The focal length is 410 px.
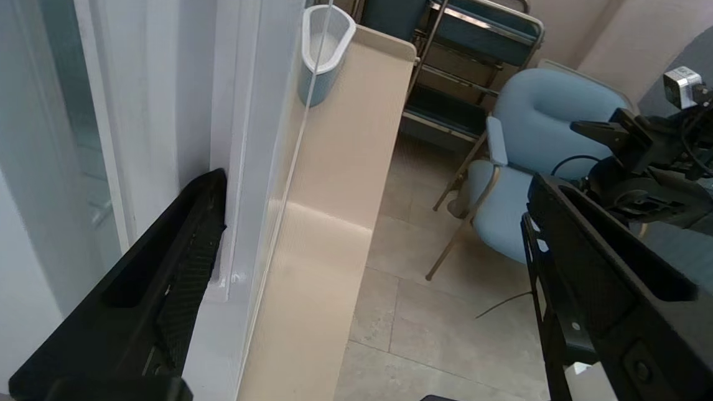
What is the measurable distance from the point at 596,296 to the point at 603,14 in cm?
226.4

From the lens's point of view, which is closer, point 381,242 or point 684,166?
point 684,166

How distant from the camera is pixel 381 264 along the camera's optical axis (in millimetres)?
1707

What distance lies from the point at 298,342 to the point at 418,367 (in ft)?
4.017

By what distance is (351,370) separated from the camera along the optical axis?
1309mm

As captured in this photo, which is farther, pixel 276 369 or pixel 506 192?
pixel 506 192

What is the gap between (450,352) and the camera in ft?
4.994

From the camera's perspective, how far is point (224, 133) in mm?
123

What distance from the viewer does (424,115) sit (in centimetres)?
202.0

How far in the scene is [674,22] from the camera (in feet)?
5.849

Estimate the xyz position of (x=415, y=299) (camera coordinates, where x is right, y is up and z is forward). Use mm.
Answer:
(235, -397, 1638)

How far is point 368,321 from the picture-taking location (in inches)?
58.37

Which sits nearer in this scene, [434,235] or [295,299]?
[295,299]

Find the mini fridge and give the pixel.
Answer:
[153, 84]

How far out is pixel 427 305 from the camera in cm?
163.8

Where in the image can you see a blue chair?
[545,135]

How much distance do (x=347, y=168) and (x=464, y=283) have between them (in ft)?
4.634

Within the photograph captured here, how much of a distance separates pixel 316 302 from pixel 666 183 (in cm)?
52.2

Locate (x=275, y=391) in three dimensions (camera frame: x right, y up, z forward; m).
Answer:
(-0.060, -0.142, 0.300)
